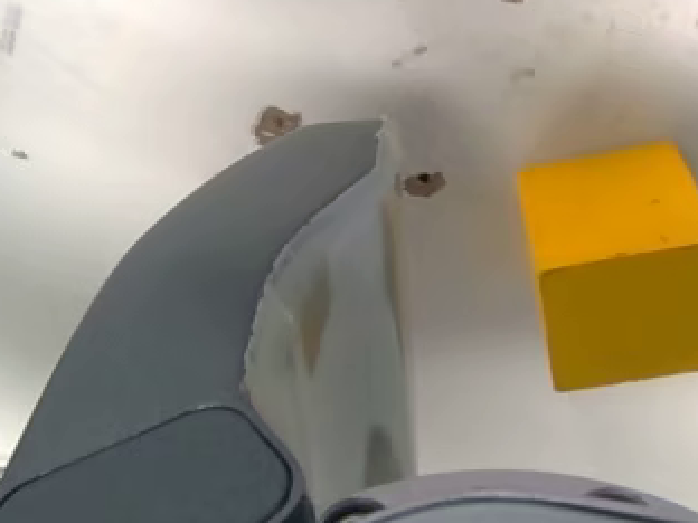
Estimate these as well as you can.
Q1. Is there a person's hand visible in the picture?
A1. No, there isn't.

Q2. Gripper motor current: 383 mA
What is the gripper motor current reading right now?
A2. The gripper motor current is 383 mA.

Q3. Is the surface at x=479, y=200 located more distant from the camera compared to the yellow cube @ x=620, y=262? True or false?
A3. True

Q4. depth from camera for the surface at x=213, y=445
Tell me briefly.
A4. About 74mm.

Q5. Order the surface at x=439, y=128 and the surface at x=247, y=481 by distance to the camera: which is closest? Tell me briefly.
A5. The nearer one is the surface at x=247, y=481.

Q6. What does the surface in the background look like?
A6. It is a pale, whitish surface with a few chipped or brownish marks on it.

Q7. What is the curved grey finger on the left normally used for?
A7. Gripping and picking up objects.

